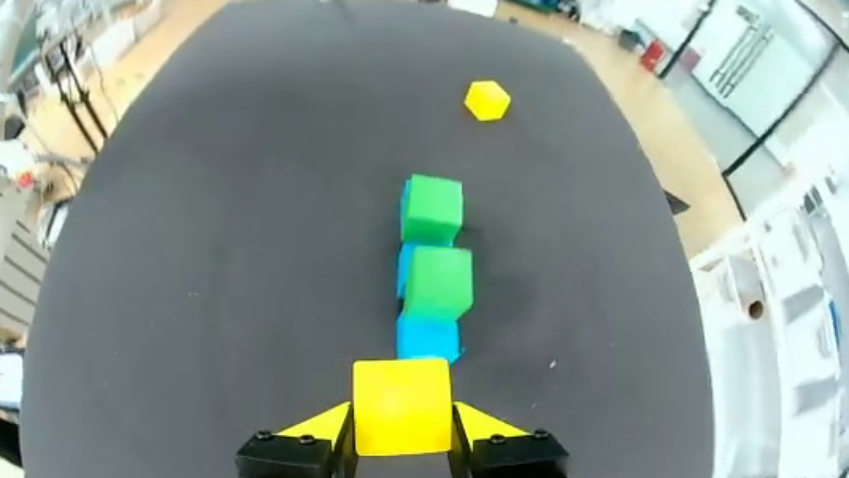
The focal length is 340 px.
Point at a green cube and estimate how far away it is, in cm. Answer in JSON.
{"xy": [438, 289], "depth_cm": 16.2}
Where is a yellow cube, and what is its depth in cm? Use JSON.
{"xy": [399, 396], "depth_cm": 9.9}
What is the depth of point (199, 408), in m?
0.17
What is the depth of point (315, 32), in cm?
34.0
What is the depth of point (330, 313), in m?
0.21
